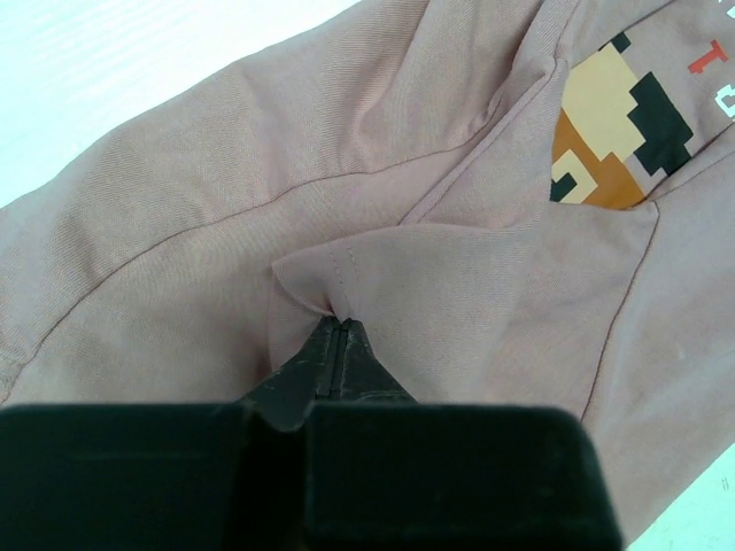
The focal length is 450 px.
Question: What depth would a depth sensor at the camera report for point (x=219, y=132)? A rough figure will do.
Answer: 15 cm

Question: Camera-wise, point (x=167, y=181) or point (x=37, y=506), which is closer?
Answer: point (x=37, y=506)

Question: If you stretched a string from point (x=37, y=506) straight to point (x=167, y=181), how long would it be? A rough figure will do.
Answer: 13 cm

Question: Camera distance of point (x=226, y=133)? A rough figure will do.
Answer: 15 cm

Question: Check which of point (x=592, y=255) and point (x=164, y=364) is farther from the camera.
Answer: point (x=592, y=255)

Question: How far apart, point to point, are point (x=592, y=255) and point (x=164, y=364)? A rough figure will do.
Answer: 16 cm

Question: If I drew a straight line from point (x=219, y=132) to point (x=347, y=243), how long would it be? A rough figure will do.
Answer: 6 cm

